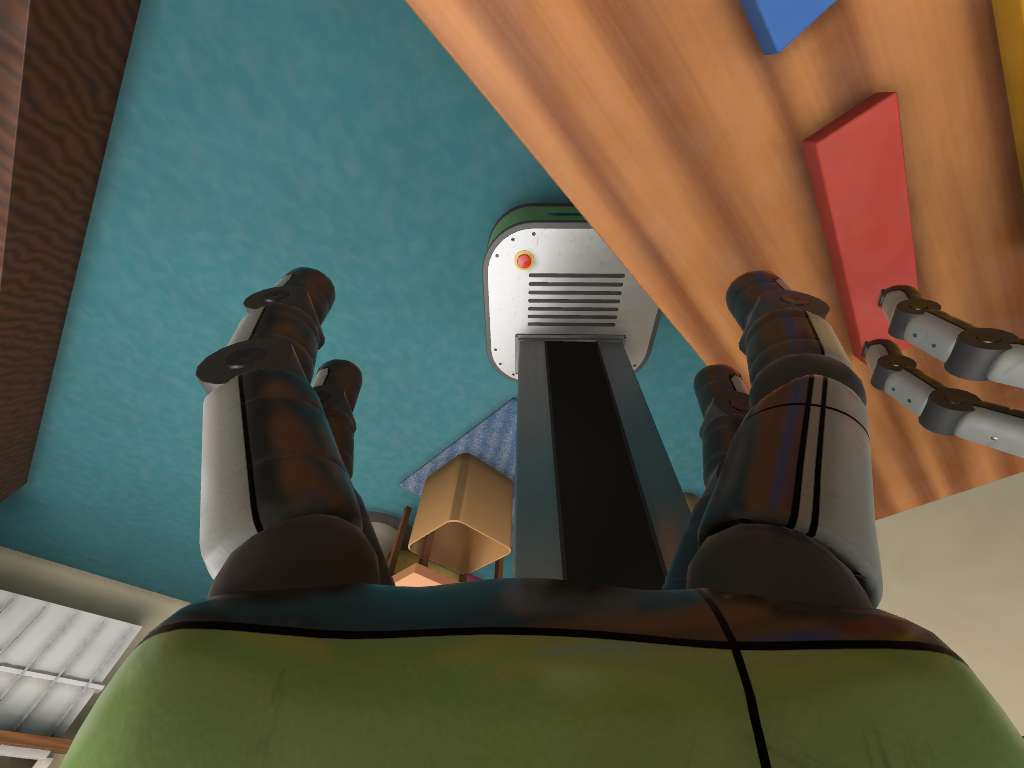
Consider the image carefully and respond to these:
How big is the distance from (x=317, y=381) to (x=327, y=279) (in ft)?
0.12

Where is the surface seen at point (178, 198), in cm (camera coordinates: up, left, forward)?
(52.7, 94.7, 103.1)

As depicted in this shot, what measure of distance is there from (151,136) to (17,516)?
2.65 meters

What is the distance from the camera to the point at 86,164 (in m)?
0.94

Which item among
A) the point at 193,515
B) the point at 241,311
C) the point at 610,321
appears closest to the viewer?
the point at 610,321

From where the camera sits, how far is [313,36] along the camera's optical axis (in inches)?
32.12

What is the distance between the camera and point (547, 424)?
0.71 metres

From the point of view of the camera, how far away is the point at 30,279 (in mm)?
1040

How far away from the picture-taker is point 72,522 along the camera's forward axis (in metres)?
2.12

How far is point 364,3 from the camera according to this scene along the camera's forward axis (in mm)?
781

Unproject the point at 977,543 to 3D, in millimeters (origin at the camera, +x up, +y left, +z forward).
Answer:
(-670, -1954, 1524)

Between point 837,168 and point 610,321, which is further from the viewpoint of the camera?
point 610,321

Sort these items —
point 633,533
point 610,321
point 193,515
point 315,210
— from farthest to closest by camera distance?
1. point 193,515
2. point 315,210
3. point 610,321
4. point 633,533

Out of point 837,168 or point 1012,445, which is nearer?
point 1012,445

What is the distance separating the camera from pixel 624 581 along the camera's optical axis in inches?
18.85

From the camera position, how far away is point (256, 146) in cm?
94.8

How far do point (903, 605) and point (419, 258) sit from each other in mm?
2435

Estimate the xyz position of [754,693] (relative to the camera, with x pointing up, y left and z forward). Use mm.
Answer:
(-23, -18, 28)

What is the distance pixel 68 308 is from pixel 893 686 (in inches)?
79.13

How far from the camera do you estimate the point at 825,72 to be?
0.23 metres

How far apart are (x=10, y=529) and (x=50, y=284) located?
226.8 cm

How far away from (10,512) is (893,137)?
12.215ft

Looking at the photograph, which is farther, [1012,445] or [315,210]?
[315,210]
